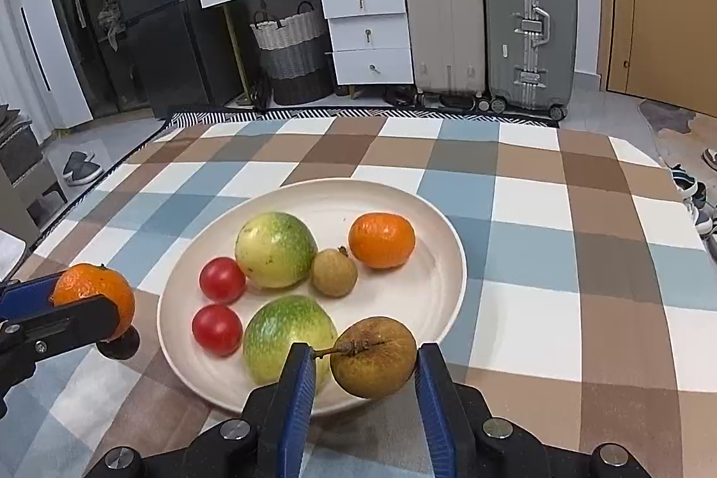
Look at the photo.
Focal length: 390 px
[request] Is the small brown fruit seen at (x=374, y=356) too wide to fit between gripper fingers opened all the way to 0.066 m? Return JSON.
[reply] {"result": false}
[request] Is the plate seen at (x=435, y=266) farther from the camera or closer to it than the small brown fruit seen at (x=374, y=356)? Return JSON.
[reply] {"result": "farther"}
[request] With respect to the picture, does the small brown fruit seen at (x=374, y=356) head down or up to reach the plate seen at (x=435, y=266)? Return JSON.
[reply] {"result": "up"}
